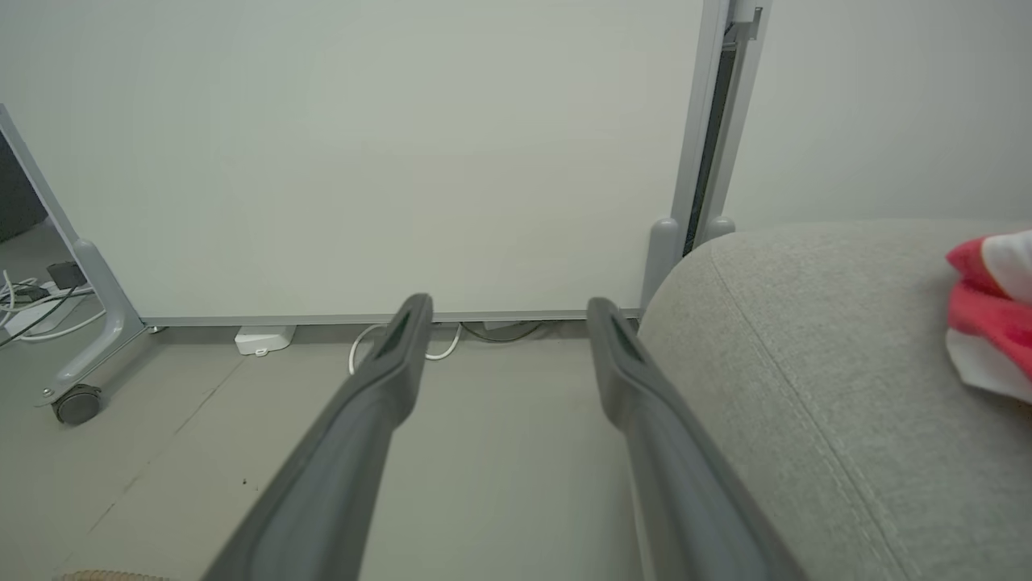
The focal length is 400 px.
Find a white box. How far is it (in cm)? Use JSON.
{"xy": [261, 340], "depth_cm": 74.3}
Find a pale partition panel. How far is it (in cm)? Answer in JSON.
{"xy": [364, 161], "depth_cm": 55.5}
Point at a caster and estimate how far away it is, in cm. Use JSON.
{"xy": [76, 403], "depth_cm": 60.7}
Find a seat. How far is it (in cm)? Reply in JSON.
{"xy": [806, 340], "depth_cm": 19.9}
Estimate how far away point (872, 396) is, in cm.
16.0
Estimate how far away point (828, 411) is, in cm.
16.5
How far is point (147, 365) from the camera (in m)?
0.733
